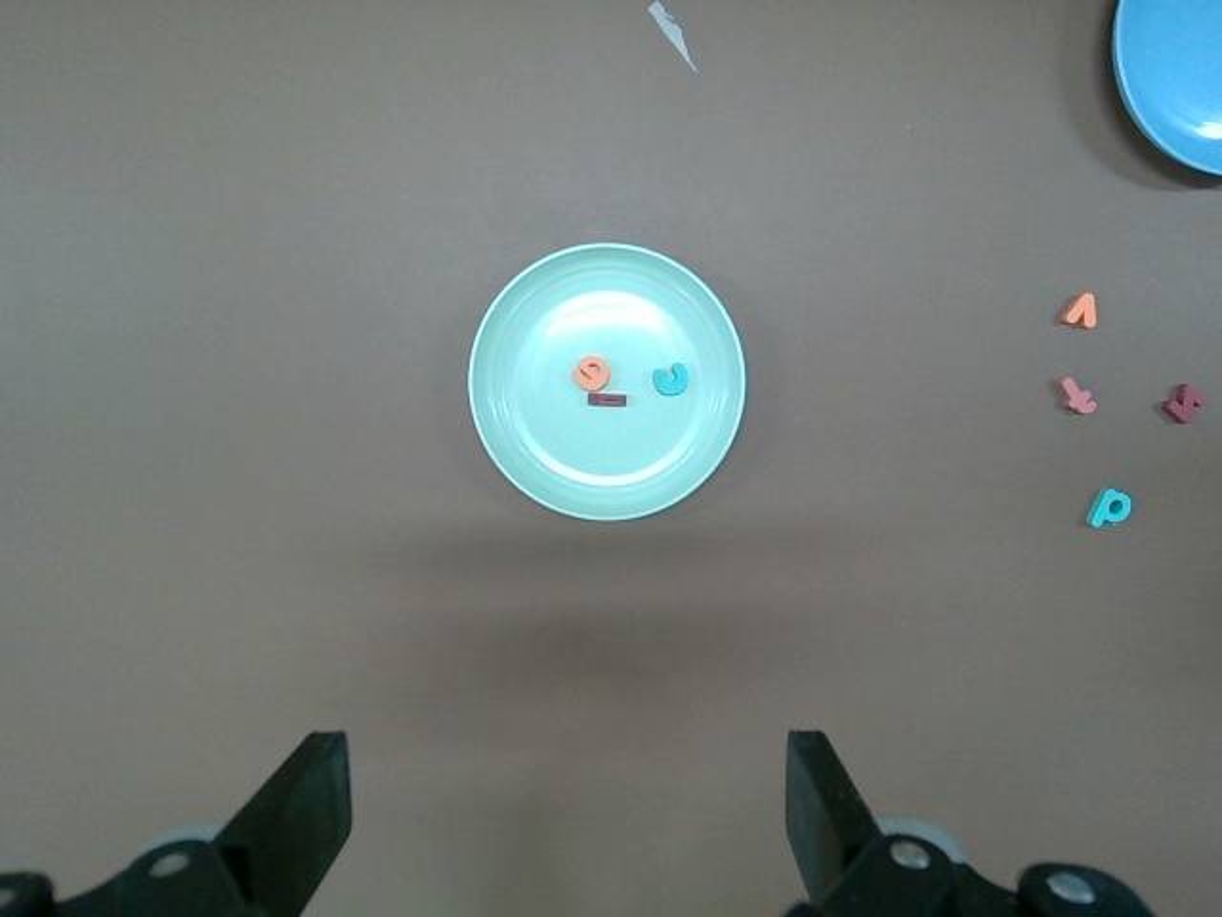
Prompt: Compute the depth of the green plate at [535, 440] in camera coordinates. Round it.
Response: approximately 0.55 m

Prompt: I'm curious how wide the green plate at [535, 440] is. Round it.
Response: approximately 0.20 m

